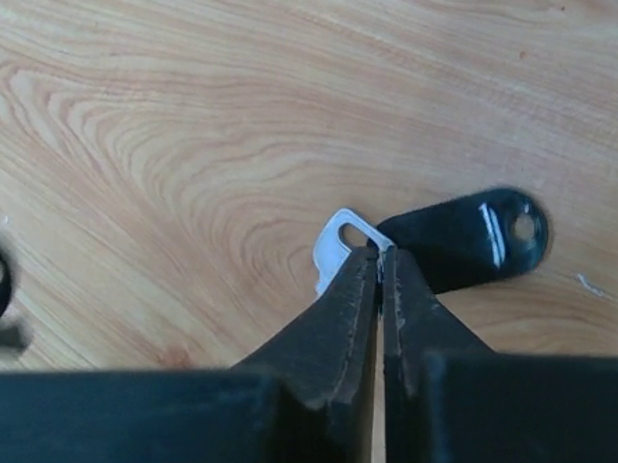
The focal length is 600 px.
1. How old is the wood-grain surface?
Can't tell from the photo
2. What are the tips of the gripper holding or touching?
A small flat object with a hole
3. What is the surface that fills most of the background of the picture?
It is a light brown surface with a wood grain pattern.
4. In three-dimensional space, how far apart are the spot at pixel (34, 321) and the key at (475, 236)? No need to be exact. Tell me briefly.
Roughly 7 inches.
